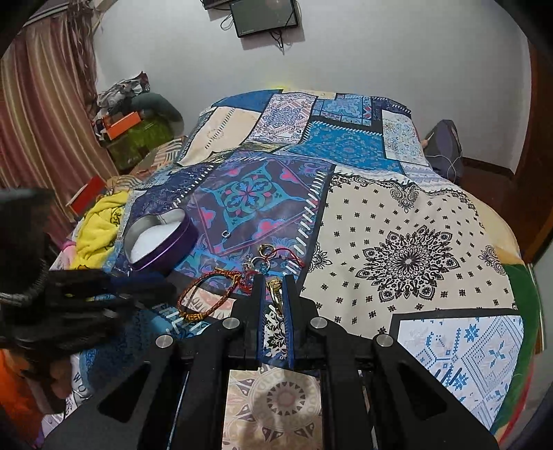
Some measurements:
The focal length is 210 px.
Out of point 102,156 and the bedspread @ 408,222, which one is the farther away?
point 102,156
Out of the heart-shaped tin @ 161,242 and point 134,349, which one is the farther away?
the heart-shaped tin @ 161,242
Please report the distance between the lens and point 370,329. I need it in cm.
about 14.2 cm
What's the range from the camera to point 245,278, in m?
about 0.221 m
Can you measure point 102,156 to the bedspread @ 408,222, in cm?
about 207.8 cm
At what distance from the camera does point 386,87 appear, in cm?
about 101.2 cm
